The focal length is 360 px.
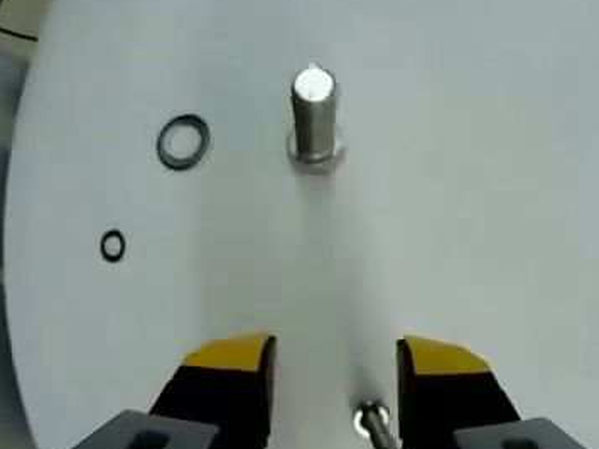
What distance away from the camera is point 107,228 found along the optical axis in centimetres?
19.0

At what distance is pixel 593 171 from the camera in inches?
7.26

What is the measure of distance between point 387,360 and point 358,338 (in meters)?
0.019

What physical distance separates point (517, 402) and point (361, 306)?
113 mm

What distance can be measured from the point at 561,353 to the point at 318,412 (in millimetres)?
147

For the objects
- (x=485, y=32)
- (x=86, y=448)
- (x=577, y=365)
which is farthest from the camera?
(x=485, y=32)

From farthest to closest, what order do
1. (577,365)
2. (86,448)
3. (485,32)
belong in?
(485,32), (577,365), (86,448)

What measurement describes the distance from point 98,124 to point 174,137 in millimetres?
61

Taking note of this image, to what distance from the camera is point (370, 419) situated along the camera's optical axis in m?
0.153

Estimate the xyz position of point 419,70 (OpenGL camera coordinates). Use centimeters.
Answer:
(7.5, 9.6, -20.2)

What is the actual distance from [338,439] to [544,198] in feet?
0.602

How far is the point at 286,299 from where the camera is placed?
0.589ft

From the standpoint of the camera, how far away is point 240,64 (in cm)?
20.6

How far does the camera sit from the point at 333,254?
18.3 centimetres

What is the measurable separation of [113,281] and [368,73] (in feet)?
0.640

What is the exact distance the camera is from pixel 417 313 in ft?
0.574

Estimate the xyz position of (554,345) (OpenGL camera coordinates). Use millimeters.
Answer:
(149, -77, -166)

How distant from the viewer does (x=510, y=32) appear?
0.679ft

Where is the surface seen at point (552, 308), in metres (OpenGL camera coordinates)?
(0.148, -0.054, -0.170)

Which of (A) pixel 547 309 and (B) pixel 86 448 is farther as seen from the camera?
(A) pixel 547 309

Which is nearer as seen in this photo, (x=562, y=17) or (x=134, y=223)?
(x=134, y=223)

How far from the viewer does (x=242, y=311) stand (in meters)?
0.179
